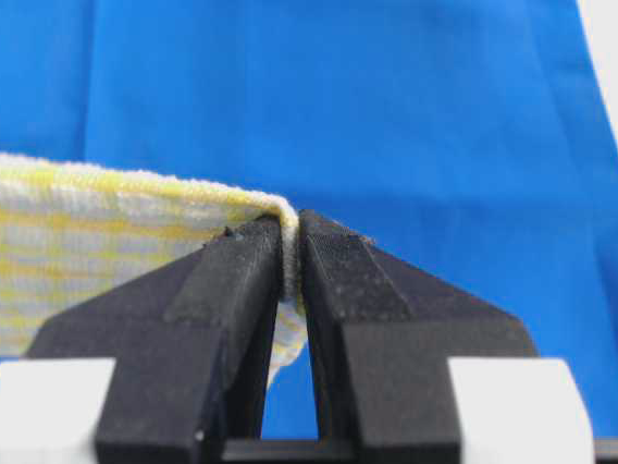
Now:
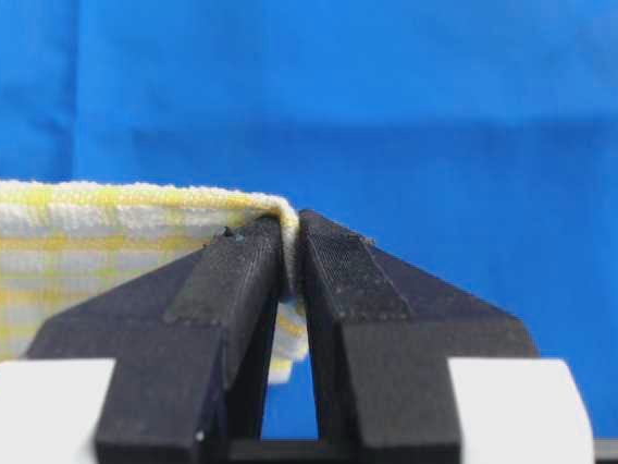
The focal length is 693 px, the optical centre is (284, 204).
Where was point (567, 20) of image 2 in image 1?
[498, 110]
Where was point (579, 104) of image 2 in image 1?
[500, 184]
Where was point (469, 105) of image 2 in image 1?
[409, 179]
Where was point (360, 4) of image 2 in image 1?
[326, 85]
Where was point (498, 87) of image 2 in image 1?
[435, 166]
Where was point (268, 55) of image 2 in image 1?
[245, 124]
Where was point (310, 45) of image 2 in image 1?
[281, 118]
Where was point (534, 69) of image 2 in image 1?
[466, 151]
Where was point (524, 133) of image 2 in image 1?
[452, 206]
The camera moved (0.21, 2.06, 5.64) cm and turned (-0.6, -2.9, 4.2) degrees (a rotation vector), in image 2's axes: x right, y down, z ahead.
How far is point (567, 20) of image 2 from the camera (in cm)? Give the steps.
Match in image 1: (498, 110)
Lens distortion: small
With the camera's turn undone = (498, 110) rotated by (0.6, 2.9, -4.2) degrees = (529, 84)
Shift in y = 84 - 20 = 64 px
Pixels from centre = 84 - 204 = -120 px
Depth = (focal length * move down - pixels from centre * move ahead) / shift = (693 * 2.06 - (-120) * 5.64) / 64 = (1427.58 - (-676.8)) / 64 = 2104.38 / 64 = 32.9 cm
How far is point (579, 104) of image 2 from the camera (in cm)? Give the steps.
Match in image 1: (500, 184)
Lens distortion: small
With the camera's turn undone = (500, 184) rotated by (0.6, 2.9, -4.2) degrees = (537, 159)
Shift in y = 159 - 104 = 55 px
Pixels from centre = 159 - 204 = -45 px
Depth = (focal length * move down - pixels from centre * move ahead) / shift = (693 * 2.06 - (-45) * 5.64) / 55 = (1427.58 - (-253.8)) / 55 = 1681.38 / 55 = 30.6 cm
